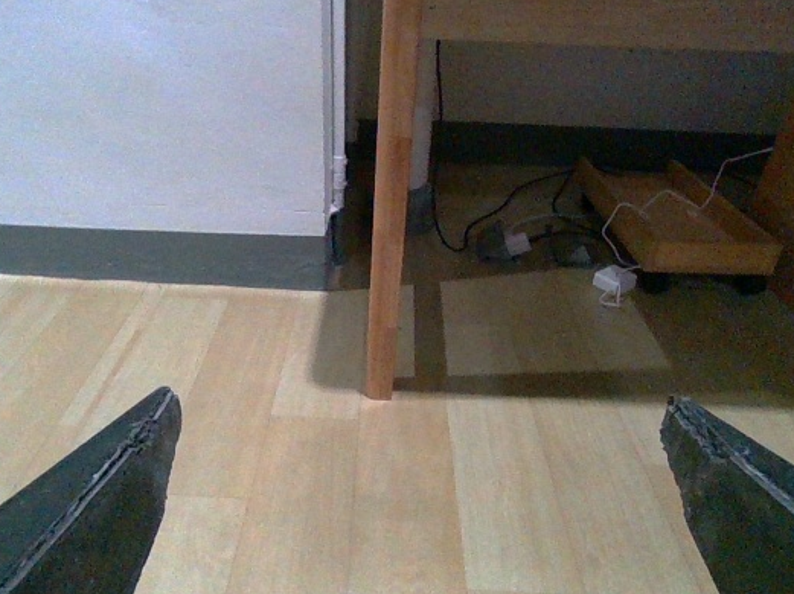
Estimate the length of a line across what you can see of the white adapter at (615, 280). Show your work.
Physical span ≈ 7.3 cm
Opposite edges: (595, 272), (633, 288)
Apparent span = √((633 - 595)² + (288 - 272)²) = 41 px
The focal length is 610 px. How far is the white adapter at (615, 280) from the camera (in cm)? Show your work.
Distance from the camera = focal length · physical span / apparent span = 610 · 7.3 / 41 = 108.6 cm
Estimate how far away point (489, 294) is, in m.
1.106
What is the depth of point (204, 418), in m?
0.823
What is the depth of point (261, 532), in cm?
67.6
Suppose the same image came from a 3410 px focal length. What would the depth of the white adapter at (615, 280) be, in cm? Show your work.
Distance from the camera = focal length · physical span / apparent span = 3410 · 7.3 / 41 = 607.1 cm
